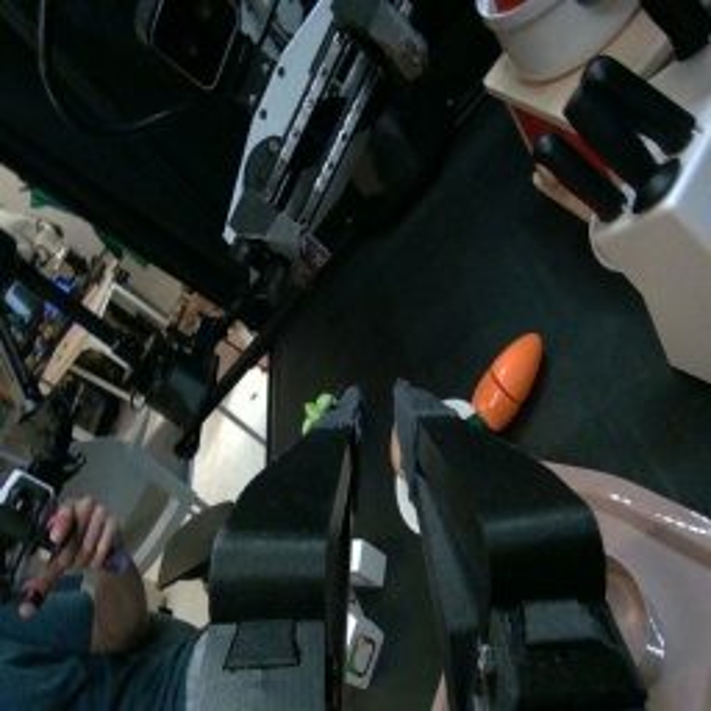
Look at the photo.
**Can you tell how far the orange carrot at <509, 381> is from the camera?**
The orange carrot at <509, 381> has a depth from the camera of 365 millimetres.

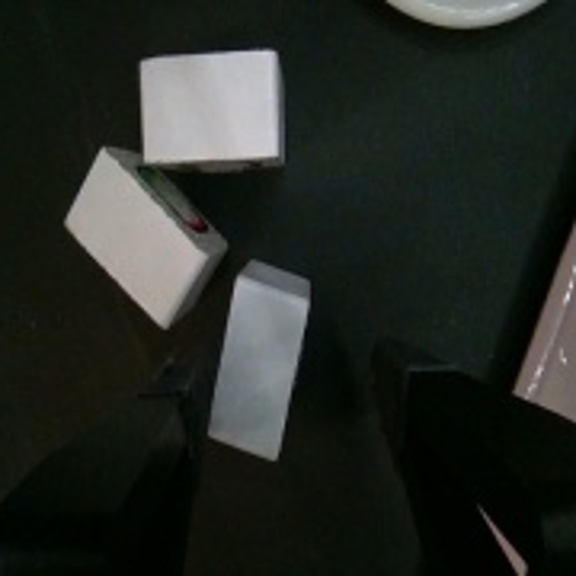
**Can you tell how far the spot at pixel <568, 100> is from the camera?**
The spot at pixel <568, 100> has a depth from the camera of 174 millimetres.

